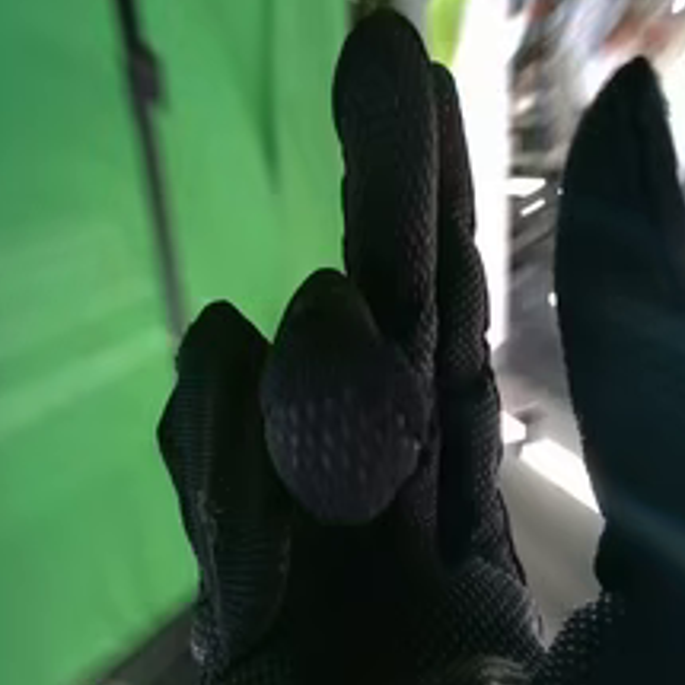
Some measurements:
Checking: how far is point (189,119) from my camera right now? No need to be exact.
Approximately 109cm.
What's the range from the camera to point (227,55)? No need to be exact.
About 111cm.
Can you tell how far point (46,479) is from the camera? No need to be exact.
Maybe 107cm.
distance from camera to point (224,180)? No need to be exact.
The depth is 118cm.
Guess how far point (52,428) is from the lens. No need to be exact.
Approximately 105cm.
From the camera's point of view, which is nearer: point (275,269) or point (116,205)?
Point (116,205) is the nearer one.
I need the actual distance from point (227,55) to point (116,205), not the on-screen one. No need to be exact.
Best guess: 41cm.
